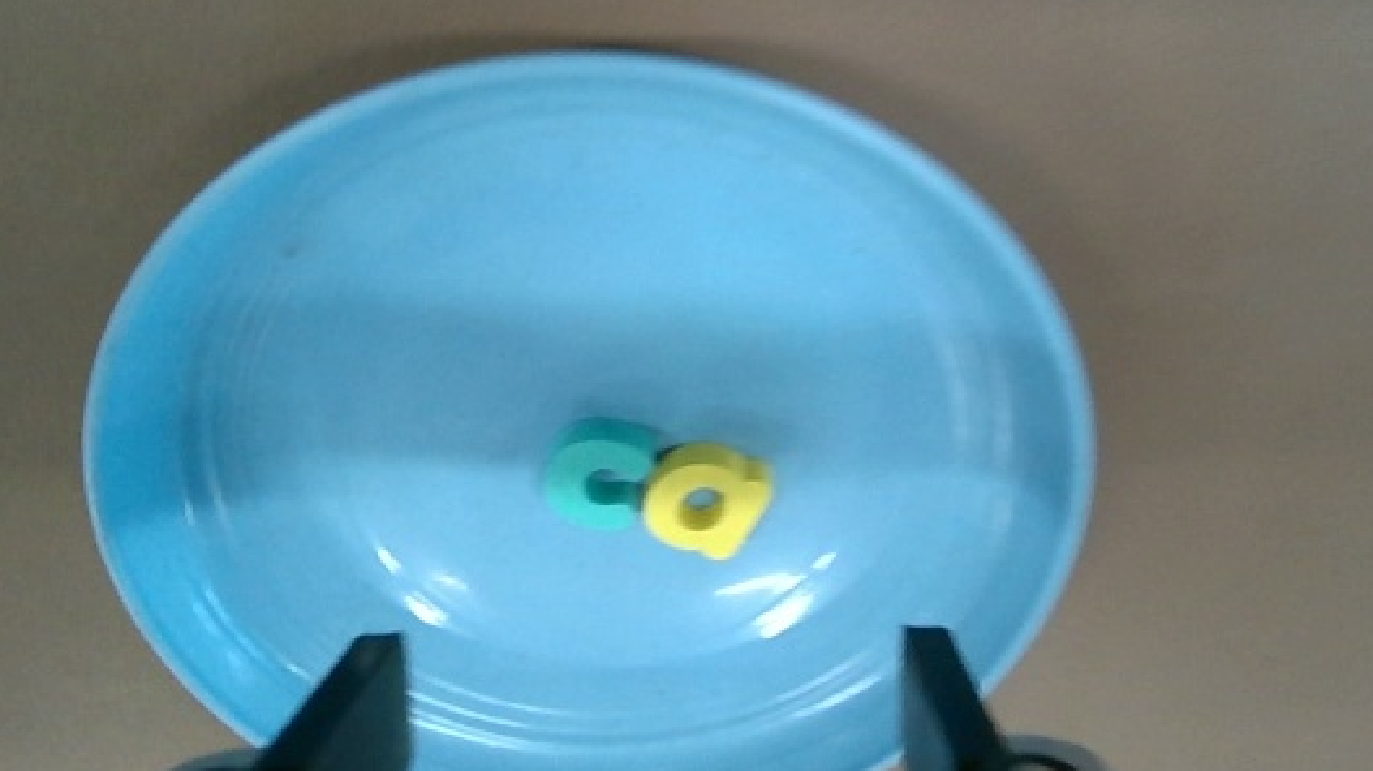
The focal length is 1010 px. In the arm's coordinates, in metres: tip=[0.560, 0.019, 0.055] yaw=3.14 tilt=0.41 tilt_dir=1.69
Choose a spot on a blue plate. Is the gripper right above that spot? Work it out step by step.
Blue plate: pixel (272, 303)
Spot straight below the gripper: (657, 457)
Gap right in the picture ≈ -0.071 m
Gap up in the picture ≈ 0.040 m
Picture right, in the arm's axes = (cos(yaw), sin(yaw)) = (cos(3.14), sin(3.14)) = (-1.000, 0.002)
Picture up, in the arm's axes = (-sin(yaw), cos(yaw)) = (-0.002, -1.000)
Move = gap right · picture right + gap up · picture up = -0.071 · (-1.000, 0.002) + 0.040 · (-0.002, -1.000) = (0.071, -0.040) m
Target = tip + move = (0.560, 0.019) + (0.071, -0.040) = (0.631, -0.021) m
Distance to move = √(0.071² + (-0.040)²) = 0.081 m
Lined up (within 0.02 m)? 0.081 ≥ 0.02, so no
